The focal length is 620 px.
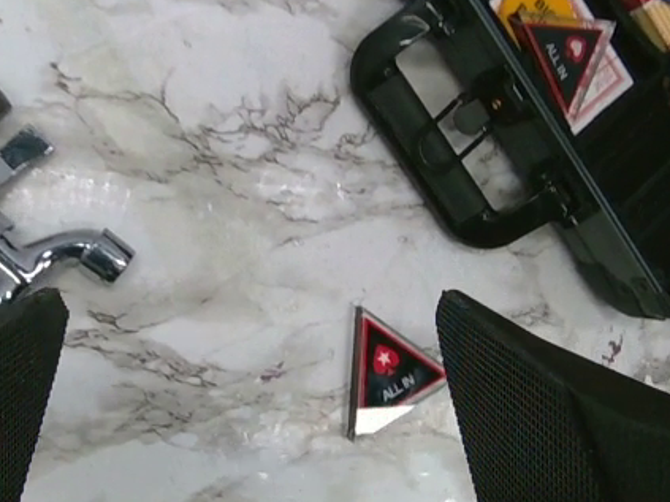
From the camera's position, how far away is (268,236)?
1.050 feet

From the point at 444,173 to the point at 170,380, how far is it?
7.01 inches

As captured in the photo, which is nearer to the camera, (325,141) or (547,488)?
(547,488)

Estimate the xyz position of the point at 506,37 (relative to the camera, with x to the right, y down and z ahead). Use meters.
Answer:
(0.087, -0.109, 0.321)

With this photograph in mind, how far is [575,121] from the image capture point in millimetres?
363

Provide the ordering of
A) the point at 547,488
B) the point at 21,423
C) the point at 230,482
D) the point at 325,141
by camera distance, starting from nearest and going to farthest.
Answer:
the point at 547,488 → the point at 21,423 → the point at 230,482 → the point at 325,141

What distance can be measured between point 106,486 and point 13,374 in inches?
7.65

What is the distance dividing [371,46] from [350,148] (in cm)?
5.4

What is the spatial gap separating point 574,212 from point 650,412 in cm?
27.6

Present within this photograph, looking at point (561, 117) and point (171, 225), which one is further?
point (561, 117)

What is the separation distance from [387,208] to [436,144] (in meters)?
0.043

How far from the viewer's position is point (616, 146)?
39.7cm

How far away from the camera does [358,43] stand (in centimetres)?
34.4

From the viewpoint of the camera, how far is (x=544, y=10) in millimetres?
356

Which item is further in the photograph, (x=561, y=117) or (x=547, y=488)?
(x=561, y=117)

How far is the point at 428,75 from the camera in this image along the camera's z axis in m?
0.358

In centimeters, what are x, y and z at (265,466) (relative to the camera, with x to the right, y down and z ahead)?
(-3.6, 10.9, 31.6)

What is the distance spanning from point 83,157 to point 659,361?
0.370m

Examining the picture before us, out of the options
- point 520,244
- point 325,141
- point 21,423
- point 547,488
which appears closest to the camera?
point 547,488

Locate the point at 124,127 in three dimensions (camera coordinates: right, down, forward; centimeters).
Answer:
(-10.3, -6.1, 29.4)

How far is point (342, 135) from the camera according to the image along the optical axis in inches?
13.32

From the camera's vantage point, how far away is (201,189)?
308 mm

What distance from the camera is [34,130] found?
26.8 cm
